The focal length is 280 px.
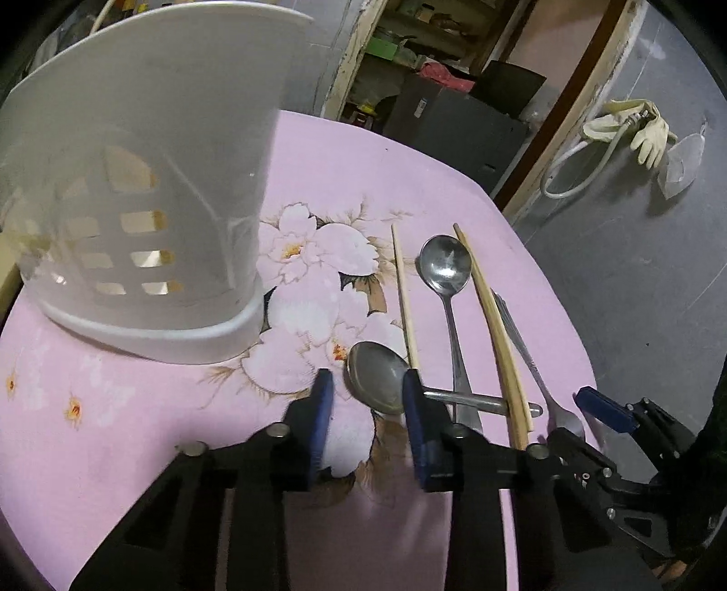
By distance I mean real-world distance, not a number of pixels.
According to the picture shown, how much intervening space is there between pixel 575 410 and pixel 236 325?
0.244 meters

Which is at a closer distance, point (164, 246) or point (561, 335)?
point (164, 246)

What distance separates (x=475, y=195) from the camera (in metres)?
0.351

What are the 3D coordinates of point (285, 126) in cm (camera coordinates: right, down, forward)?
(-9.9, -22.4, 28.5)

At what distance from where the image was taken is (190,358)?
0.343 ft

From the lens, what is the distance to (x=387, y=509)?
98 millimetres

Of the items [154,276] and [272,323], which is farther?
[272,323]

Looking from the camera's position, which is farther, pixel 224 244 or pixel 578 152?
pixel 578 152

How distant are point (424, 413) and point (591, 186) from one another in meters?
1.020

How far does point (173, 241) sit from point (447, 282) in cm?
17.8

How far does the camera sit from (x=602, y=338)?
58.9 centimetres

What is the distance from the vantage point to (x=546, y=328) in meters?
0.218

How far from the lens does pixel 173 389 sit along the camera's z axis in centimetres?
9.8

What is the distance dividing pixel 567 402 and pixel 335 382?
18.5cm

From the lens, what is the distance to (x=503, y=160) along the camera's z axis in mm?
1061

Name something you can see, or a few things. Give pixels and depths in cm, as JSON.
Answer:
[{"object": "single chopstick", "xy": [404, 296], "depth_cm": 18.3}, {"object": "crosswise spoon", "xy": [375, 381], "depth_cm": 12.6}, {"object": "white utensil holder", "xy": [136, 205], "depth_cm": 5.1}]

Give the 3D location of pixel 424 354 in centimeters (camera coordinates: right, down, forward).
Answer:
(3.4, 2.8, 15.9)

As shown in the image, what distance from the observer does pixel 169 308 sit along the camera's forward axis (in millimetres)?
84
